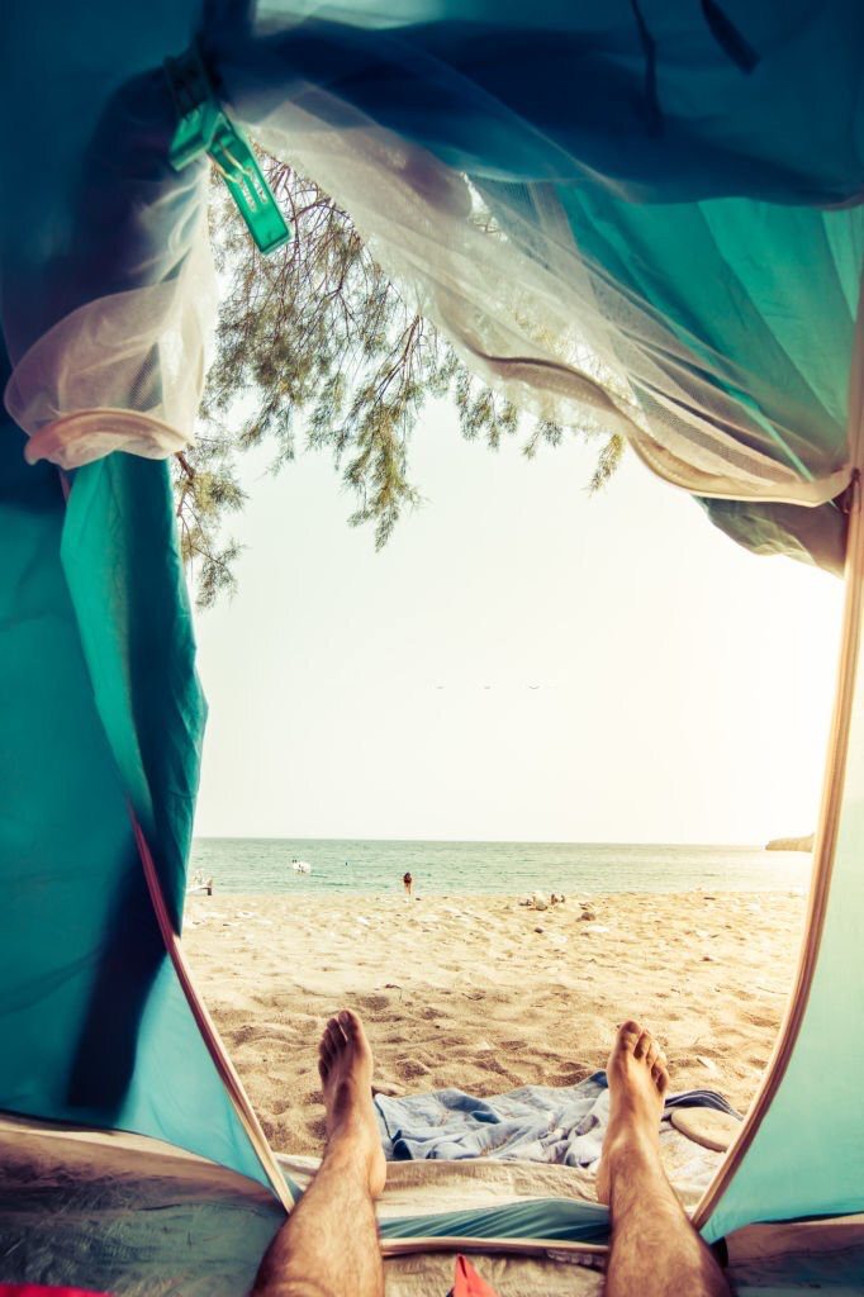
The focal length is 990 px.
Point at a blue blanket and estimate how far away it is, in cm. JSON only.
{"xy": [509, 1124], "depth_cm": 149.5}
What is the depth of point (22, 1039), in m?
1.250
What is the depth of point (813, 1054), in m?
1.038
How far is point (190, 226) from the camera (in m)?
1.046
